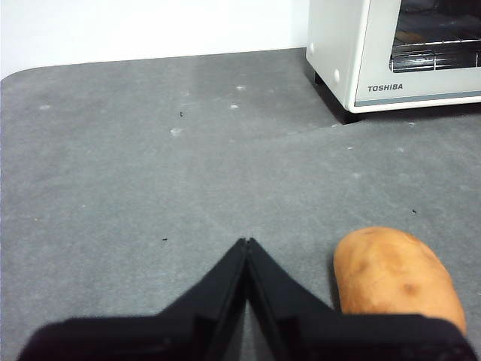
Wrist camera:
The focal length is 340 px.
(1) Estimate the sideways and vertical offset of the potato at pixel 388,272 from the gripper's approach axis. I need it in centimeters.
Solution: The gripper should go 7.6 cm right and 4.1 cm down.
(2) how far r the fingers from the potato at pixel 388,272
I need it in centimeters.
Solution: I'd put it at 10.1 cm.
